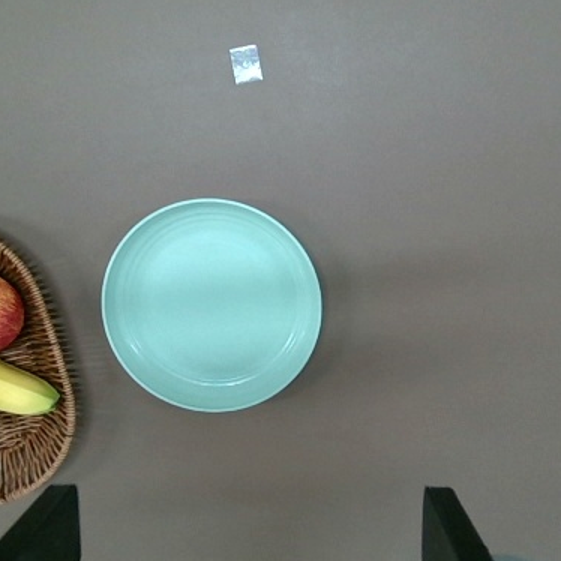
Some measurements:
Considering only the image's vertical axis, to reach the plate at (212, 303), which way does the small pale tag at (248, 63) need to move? down
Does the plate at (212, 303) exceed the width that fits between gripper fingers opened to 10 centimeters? yes
